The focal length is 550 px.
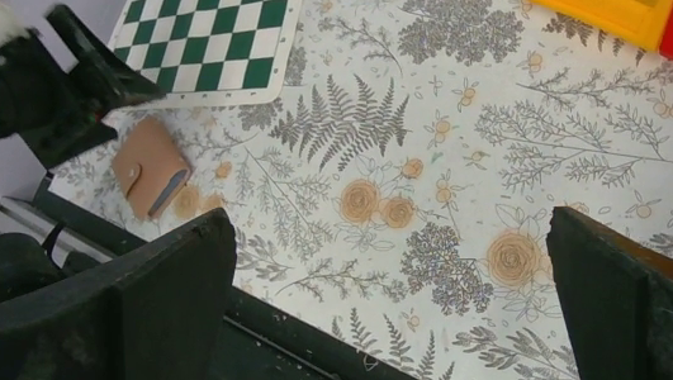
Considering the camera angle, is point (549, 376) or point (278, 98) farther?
point (278, 98)

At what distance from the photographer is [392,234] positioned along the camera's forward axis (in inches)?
18.16

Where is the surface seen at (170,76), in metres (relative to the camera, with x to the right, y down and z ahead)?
(-0.199, -0.138, 0.680)

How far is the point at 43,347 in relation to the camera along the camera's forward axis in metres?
0.075

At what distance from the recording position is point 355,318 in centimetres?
45.9

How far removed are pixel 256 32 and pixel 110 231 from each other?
0.283 metres

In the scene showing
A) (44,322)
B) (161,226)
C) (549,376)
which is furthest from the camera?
(161,226)

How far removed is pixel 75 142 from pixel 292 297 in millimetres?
246

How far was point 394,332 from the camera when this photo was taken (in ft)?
1.435

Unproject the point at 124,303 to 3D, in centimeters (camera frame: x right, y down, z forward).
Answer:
(-3.4, 1.8, 9.5)

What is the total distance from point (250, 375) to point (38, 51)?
326 mm

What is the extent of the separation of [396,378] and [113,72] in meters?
0.348

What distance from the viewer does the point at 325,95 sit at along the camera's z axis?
542 millimetres

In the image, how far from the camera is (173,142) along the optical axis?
2.072ft

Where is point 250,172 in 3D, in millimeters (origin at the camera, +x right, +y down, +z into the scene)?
(-85, -18, 568)

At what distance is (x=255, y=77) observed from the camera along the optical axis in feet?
1.972

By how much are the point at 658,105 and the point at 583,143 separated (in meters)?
0.058

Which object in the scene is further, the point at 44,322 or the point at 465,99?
the point at 465,99

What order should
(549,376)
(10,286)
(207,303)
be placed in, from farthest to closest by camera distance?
(10,286)
(549,376)
(207,303)

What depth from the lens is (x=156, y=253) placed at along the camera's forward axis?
0.371 feet

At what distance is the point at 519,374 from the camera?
1.243 feet

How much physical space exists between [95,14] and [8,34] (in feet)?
1.377

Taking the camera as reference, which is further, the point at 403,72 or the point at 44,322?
the point at 403,72
